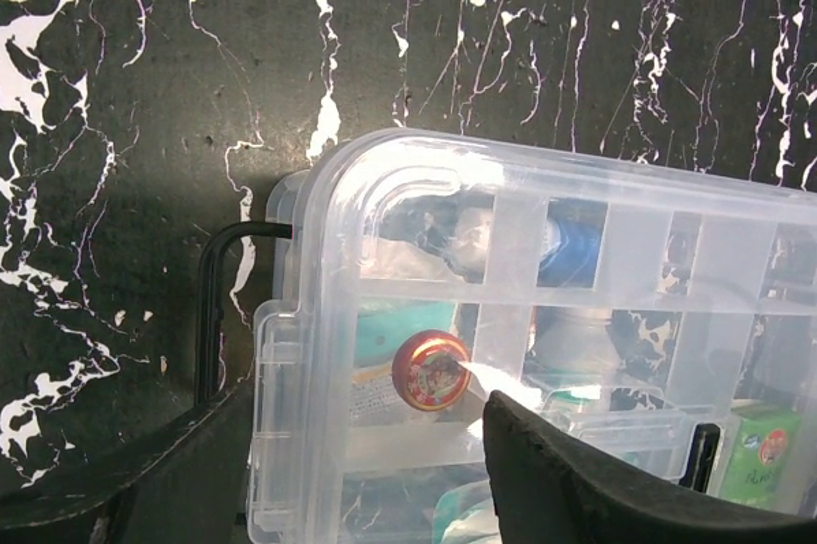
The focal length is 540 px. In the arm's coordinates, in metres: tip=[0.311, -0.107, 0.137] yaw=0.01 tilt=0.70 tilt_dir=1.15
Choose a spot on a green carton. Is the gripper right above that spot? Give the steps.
Green carton: at (765, 427)
Spot straight below the gripper: (362, 396)
Offset right in the image ≈ 0.157 m
Offset up in the image ≈ -0.029 m
Image right, in the arm's axes = (cos(yaw), sin(yaw)) = (cos(0.01), sin(0.01)) = (1.000, 0.010)
Image up, in the arm's axes = (-sin(yaw), cos(yaw)) = (-0.010, 1.000)
Move = offset right × image right + offset up × image up = 0.157 × (1.000, 0.010) + (-0.029) × (-0.010, 1.000) = (0.157, -0.027) m
Target = tip + move = (0.311, -0.107) + (0.157, -0.027) = (0.468, -0.134) m
Distance to move = √(0.157² + (-0.027)²) = 0.159 m
Lined up (within 0.02 m)? 0.159 ≥ 0.02, so no
